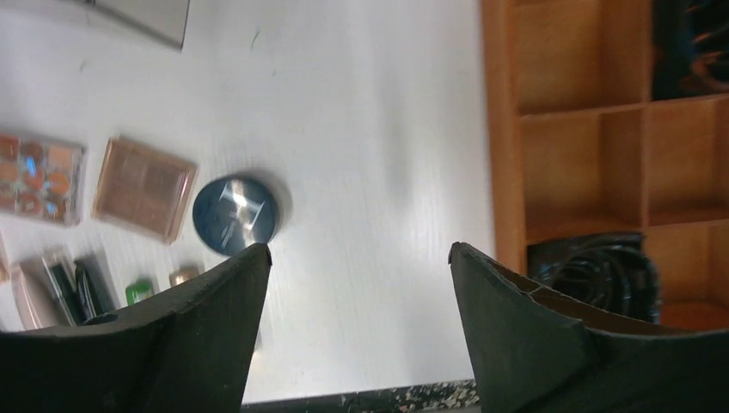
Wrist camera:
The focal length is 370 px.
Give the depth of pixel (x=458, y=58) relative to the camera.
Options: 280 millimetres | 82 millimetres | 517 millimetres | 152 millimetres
280 millimetres

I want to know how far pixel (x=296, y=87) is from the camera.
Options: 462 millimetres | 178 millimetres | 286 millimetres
286 millimetres

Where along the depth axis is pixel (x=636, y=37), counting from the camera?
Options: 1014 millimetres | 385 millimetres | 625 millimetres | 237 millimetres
237 millimetres

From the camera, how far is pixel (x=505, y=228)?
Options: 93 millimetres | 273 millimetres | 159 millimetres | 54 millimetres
273 millimetres

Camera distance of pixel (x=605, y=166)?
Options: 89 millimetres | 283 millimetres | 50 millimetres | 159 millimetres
283 millimetres

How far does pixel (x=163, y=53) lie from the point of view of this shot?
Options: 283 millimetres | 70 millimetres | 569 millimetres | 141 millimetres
283 millimetres

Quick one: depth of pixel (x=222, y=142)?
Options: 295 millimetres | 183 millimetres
295 millimetres

